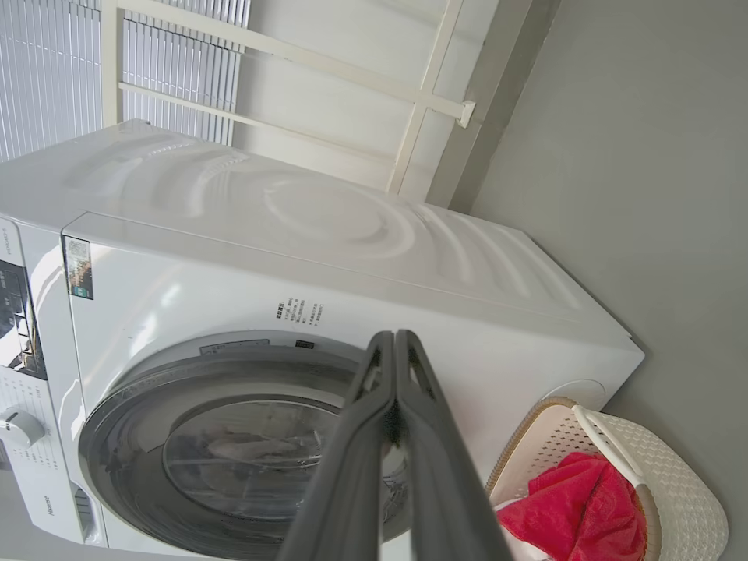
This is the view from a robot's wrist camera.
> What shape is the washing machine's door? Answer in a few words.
Round.
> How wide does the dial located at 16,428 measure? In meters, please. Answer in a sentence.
Edge to edge, the dial located at 16,428 spans 0.051 m.
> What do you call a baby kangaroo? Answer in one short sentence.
A baby kangaroo is called a joey.
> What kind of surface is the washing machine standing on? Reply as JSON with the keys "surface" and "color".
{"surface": "floor", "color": "grey"}
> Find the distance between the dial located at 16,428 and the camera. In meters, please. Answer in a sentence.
The range from the camera to the dial located at 16,428 is 0.466 m.
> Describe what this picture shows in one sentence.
A gripper reaches toward a white front-loading washing machine, with a light-coloured basket holding red cloth on the floor beside it.
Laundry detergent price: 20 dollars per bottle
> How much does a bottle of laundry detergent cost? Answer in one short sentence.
A bottle of laundry detergent costs 20 dollars.
